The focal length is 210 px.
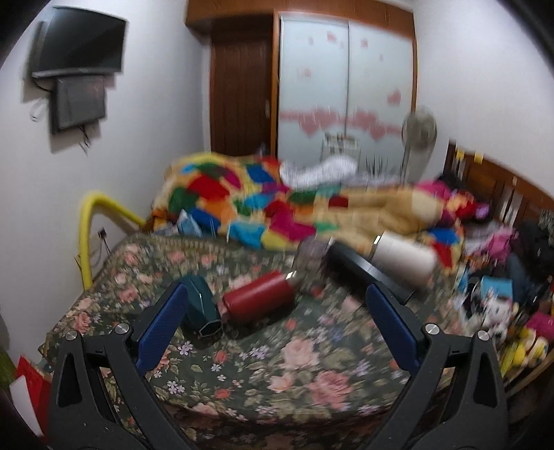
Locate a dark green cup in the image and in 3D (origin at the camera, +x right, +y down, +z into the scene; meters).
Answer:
[202, 309], at (-0.112, 0.127, 0.283)

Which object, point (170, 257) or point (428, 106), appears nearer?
point (170, 257)

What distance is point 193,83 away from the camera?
2.05 metres

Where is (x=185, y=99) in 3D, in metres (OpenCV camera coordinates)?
(-1.045, -1.401, 1.964)

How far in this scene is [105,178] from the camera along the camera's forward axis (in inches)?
39.94

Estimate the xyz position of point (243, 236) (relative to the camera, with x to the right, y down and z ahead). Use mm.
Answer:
(-108, 43, 668)

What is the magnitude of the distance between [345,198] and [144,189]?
1536 millimetres

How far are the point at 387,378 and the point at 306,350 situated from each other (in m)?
0.14

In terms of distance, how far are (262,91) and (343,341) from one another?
2767mm

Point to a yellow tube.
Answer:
(85, 236)

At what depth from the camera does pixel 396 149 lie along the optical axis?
1989 mm

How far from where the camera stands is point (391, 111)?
180.5 cm

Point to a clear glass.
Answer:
(307, 256)

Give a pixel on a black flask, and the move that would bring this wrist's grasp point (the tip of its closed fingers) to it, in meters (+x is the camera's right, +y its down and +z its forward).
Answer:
(364,270), offset (0.154, 0.049, 0.221)

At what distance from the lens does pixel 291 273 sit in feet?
1.31

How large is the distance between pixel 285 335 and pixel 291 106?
83.08 inches

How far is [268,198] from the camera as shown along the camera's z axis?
88.9 cm

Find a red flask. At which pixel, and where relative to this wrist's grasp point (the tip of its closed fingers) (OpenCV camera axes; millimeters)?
[259,300], offset (-27, 84, 179)

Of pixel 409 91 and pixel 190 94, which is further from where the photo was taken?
pixel 190 94

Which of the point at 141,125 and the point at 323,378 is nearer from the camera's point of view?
the point at 323,378

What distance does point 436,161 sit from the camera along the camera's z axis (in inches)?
59.77

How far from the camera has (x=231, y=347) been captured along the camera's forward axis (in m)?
0.28

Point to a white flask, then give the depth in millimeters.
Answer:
[404,260], 352 millimeters
